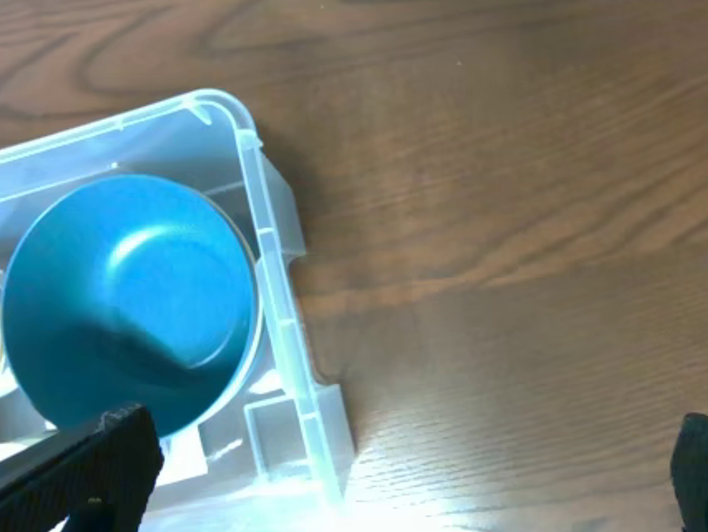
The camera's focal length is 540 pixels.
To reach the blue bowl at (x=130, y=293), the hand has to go left.
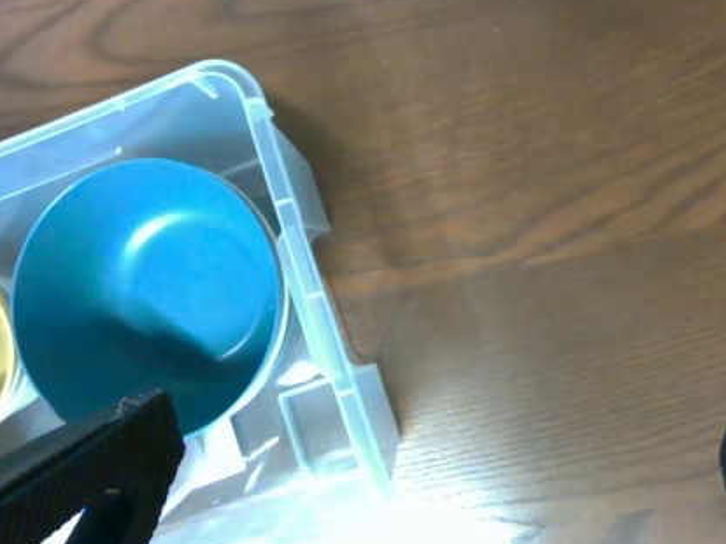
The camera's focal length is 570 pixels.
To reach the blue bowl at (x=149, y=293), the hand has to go left.
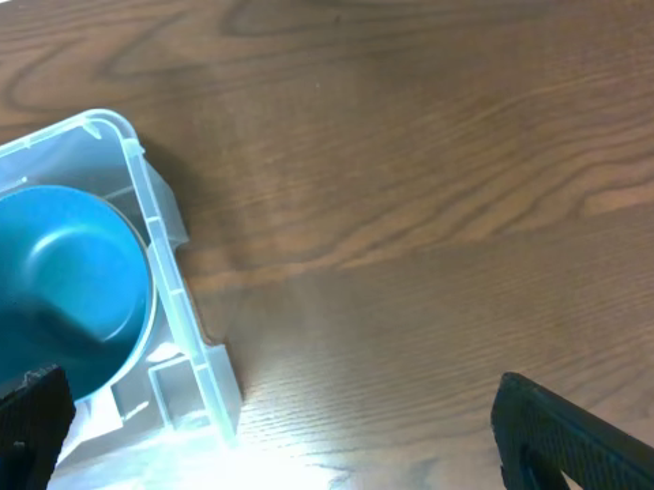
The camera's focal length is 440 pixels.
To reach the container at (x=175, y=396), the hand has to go left.
